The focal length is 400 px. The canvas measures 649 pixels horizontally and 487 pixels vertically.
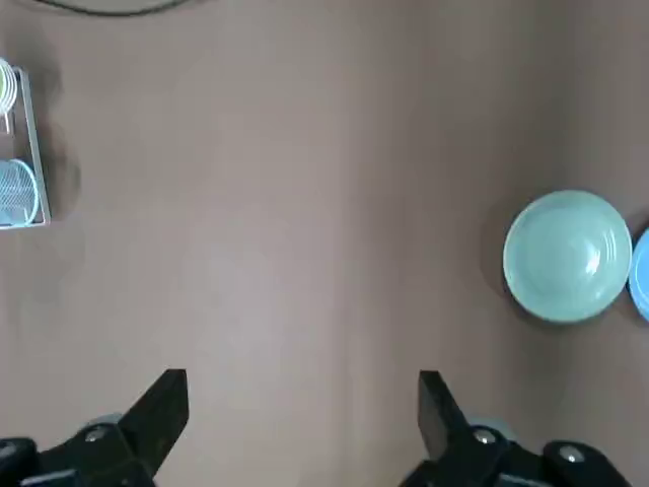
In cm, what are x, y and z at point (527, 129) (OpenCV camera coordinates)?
(30.5, -18.2, 59.2)

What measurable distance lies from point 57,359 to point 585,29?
959 mm

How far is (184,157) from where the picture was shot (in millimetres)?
598

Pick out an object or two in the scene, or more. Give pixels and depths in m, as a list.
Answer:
- green plate (568,257): 0.566 m

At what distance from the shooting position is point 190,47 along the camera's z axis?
1.898 feet

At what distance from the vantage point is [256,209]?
0.607 metres

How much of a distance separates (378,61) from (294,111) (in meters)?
0.145

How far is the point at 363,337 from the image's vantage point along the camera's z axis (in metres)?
0.628

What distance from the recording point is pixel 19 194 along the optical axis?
0.594 m

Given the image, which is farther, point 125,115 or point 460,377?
point 460,377

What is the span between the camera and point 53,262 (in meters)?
0.615

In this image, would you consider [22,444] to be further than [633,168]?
No

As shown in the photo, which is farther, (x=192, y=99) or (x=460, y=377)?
(x=460, y=377)

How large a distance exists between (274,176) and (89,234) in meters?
0.304

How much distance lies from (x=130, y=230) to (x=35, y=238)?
15.0cm

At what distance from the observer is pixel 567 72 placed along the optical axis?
0.581 meters

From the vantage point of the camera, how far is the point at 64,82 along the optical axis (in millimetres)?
586

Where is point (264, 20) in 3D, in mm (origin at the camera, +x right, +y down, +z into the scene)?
(-91, -336, 575)
